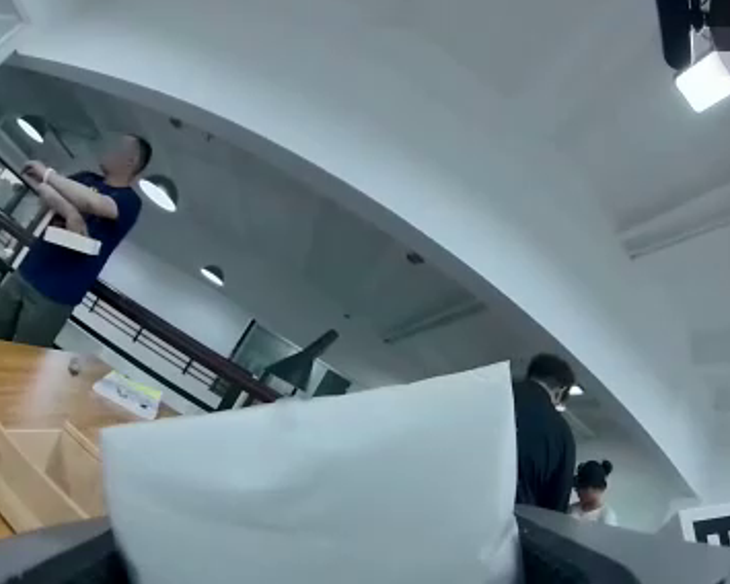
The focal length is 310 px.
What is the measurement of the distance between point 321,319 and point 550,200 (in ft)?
16.147

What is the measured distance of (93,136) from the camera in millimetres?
4050

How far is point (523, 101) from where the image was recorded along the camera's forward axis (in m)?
2.235

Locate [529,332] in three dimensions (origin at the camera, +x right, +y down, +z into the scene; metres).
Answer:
(1.061, 0.224, 1.911)

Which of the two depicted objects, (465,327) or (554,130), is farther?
(465,327)

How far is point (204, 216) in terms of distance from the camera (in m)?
5.610

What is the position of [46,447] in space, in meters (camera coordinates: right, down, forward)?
(-0.382, 0.167, 0.227)

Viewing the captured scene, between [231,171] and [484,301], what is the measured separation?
4.076 meters

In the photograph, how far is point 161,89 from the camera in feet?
5.297

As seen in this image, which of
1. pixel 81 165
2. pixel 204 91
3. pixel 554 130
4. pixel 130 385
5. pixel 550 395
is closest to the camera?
pixel 130 385

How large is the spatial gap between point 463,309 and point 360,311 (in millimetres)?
2274

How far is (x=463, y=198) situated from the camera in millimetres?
1961

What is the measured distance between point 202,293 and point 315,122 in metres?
5.075

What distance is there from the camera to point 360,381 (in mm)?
6299

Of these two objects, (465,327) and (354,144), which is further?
(465,327)

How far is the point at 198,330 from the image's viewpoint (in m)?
5.594

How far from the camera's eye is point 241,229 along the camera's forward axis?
5.653 m
